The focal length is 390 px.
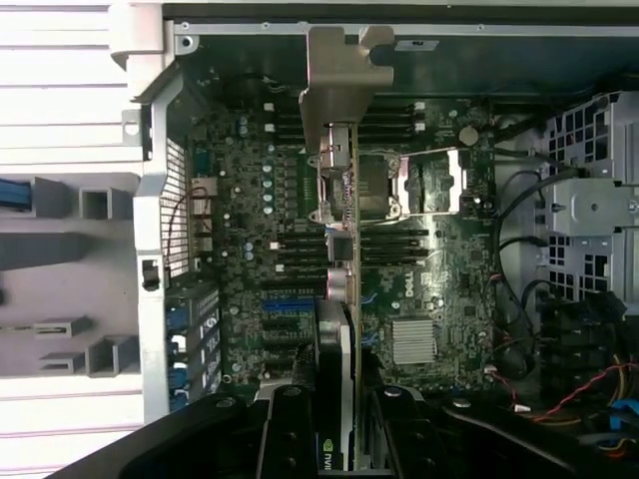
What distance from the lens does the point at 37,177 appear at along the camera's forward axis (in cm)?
36.3

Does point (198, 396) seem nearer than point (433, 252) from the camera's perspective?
Yes

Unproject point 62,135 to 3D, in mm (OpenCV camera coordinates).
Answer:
(-265, -113, 403)

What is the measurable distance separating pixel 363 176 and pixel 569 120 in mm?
208

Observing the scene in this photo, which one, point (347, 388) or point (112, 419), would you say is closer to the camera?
point (347, 388)

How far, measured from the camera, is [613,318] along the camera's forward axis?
0.327 metres

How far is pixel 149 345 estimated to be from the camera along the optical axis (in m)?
0.246

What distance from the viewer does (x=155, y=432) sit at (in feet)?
0.276

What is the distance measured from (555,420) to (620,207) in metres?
0.192

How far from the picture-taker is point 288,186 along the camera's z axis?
0.391 meters

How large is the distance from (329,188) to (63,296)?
11.66 inches

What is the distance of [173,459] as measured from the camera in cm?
8.1

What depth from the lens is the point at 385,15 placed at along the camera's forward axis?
9.72 inches

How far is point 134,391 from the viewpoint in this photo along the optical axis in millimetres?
416

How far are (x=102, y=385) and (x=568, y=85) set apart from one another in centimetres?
55.9

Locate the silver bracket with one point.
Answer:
(339, 81)

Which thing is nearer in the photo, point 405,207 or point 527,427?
point 527,427

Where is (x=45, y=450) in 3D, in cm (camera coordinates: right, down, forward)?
(-28.7, 21.7, 40.8)
